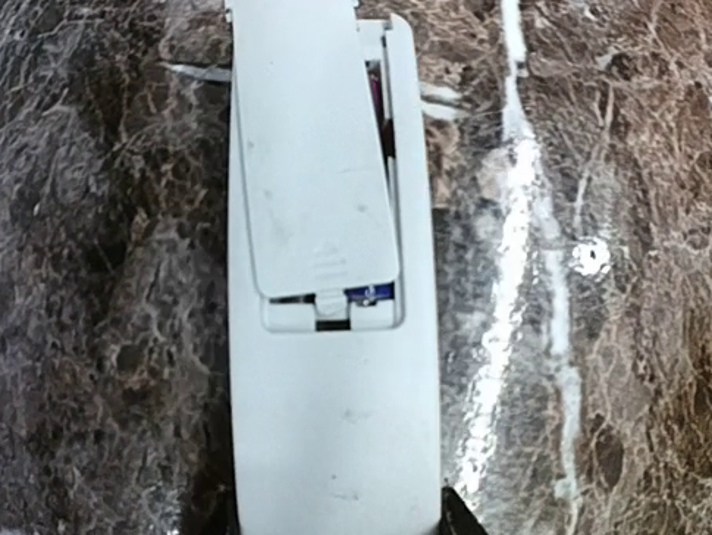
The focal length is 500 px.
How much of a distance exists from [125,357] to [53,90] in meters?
0.07

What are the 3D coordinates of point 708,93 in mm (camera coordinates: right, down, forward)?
(109, -52, 122)

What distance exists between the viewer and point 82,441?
9.6 centimetres

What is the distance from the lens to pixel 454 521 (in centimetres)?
7.9

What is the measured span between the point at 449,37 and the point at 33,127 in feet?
0.35

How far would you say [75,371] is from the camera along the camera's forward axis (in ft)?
0.32

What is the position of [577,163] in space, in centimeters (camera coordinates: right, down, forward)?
(5.5, -2.5, 11.4)

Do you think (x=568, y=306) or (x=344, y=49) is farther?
(x=568, y=306)

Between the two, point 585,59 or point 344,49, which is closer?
point 344,49

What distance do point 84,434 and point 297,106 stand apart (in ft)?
0.27

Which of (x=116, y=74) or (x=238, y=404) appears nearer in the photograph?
(x=238, y=404)

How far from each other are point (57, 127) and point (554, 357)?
0.13 m

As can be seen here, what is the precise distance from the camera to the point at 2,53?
0.11 m

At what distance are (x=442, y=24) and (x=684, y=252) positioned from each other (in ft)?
0.28

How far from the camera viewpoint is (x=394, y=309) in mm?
84

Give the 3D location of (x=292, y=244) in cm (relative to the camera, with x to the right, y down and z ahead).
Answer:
(-1.0, -0.4, 8.2)

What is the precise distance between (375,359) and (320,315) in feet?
0.04

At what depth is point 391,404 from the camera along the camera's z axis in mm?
81

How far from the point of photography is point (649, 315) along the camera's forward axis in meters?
0.11

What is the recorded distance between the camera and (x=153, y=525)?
0.10 m

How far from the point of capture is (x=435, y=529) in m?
0.08
